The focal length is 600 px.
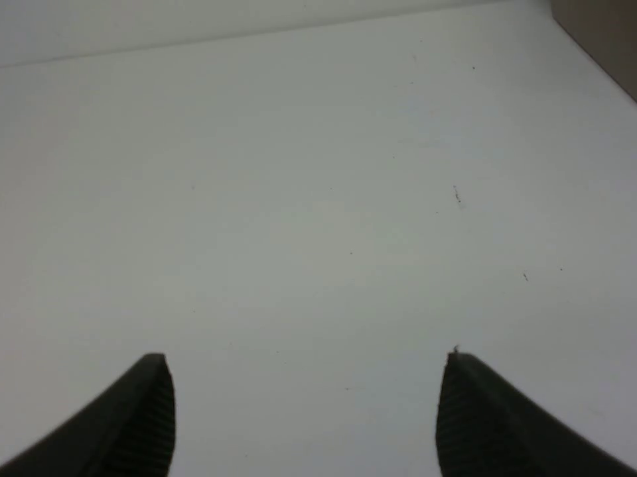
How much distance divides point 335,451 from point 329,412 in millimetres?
18

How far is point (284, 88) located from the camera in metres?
0.475

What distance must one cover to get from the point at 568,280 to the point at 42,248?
296mm

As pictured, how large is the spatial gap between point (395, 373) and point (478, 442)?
6.96 inches

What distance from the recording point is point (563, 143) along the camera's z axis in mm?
389

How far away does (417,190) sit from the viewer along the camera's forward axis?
367mm

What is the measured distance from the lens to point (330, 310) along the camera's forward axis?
302 mm

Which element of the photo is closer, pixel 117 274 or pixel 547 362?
pixel 547 362

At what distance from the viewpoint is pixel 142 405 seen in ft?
0.314

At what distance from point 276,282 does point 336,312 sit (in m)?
0.039

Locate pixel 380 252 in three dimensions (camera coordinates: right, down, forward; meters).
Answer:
(0.034, 0.008, 0.331)

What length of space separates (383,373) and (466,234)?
0.339 ft

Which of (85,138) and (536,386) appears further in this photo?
(85,138)

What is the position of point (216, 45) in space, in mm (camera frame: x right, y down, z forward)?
(-93, -177, 548)

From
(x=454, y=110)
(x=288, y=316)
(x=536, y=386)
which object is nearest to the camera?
(x=536, y=386)

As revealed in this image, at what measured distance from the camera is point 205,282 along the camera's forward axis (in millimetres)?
323

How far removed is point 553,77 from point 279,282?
0.272 metres

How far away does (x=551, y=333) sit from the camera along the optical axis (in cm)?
28.1

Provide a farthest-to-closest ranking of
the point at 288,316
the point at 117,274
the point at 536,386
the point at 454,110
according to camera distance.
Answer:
1. the point at 454,110
2. the point at 117,274
3. the point at 288,316
4. the point at 536,386

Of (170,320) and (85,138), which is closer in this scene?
(170,320)

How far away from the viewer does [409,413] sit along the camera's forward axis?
256 mm

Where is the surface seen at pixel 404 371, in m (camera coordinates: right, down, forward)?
(0.039, 0.060, 0.272)

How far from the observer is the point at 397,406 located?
25.9 centimetres
